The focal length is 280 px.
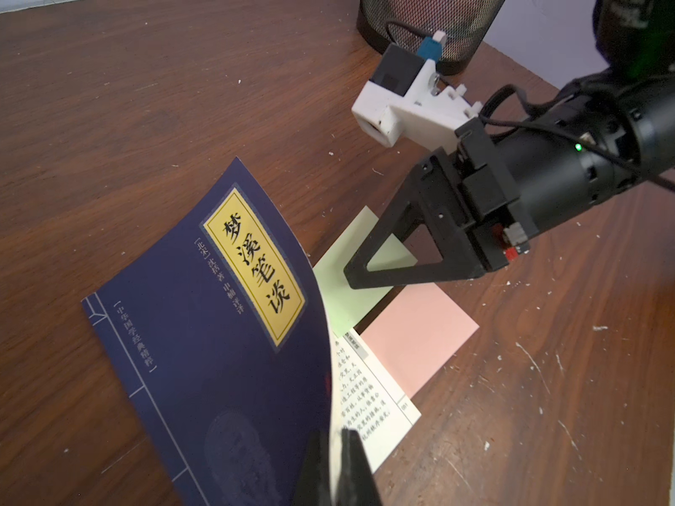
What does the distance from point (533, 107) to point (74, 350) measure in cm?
29.1

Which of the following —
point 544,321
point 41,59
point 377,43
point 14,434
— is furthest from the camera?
point 377,43

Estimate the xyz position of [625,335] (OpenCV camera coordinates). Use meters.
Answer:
(0.262, 0.070, 0.255)

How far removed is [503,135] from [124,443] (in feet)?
0.85

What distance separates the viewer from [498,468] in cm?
17.9

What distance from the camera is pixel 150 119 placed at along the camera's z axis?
0.837ft

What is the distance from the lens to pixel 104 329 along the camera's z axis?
0.17m

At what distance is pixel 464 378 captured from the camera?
20.2 centimetres

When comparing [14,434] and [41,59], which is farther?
[41,59]

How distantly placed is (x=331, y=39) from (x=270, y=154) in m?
0.22

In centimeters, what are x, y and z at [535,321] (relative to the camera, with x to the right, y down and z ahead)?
(16.8, 5.4, 23.9)

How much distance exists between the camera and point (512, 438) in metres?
0.19

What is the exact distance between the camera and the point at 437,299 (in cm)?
22.8

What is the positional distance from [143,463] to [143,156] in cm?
20.7

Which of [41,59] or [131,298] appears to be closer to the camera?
[131,298]

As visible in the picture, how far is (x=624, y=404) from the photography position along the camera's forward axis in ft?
0.73

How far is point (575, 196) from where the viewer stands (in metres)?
0.15
